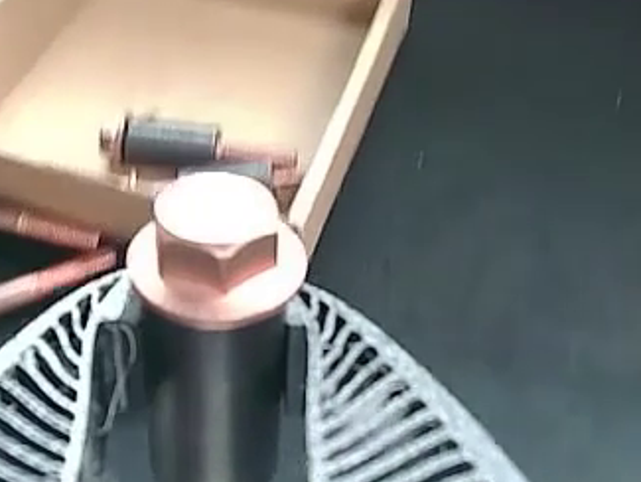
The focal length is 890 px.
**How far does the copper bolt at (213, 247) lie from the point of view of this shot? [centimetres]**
About 11.1 cm

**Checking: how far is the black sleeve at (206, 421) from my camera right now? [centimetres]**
About 12.6 cm

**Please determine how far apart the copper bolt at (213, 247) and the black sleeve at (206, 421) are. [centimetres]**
About 2.8 cm

